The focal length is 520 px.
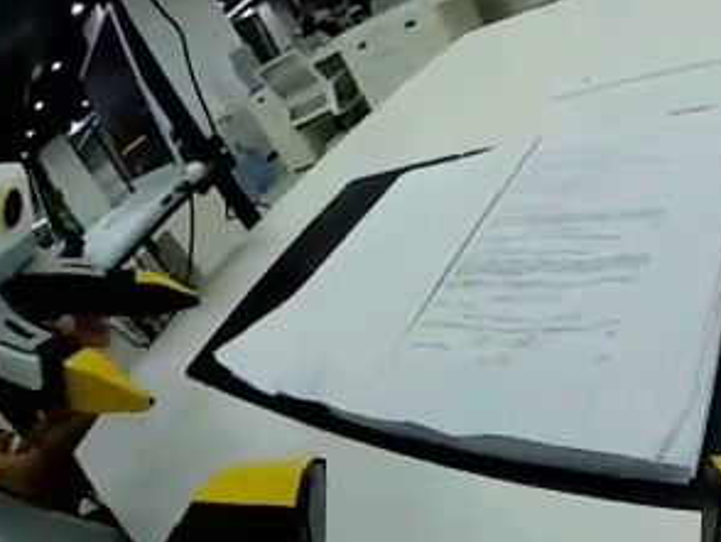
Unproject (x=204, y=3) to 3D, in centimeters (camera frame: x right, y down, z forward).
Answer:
(-162.4, -243.1, 432.1)

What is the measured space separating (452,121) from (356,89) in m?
2.88

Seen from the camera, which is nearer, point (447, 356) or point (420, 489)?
point (420, 489)

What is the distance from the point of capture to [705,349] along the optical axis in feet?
0.59

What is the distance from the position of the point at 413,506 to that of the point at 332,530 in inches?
1.93

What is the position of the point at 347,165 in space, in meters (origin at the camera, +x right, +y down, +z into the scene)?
(-0.023, -0.151, 0.746)

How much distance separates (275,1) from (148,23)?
162.4cm

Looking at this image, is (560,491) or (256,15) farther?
(256,15)

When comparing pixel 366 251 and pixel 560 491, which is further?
pixel 366 251

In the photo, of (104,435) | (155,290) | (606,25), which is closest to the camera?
(155,290)

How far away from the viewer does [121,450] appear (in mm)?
469

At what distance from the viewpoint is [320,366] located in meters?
0.35

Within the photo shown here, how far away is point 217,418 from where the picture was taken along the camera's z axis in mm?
403

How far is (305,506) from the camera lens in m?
0.09

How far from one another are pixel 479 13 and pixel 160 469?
10.376 ft

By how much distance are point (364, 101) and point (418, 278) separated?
316.7cm

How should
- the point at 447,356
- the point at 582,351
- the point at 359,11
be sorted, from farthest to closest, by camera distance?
the point at 359,11 > the point at 447,356 > the point at 582,351

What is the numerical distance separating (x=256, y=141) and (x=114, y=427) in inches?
155.26

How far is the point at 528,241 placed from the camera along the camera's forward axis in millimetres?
322

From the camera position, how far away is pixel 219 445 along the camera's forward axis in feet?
1.21

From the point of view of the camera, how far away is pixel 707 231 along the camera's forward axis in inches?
9.00

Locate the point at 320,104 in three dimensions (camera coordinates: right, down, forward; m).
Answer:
(-0.305, -1.093, 3.344)

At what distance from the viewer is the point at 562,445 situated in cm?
19.3
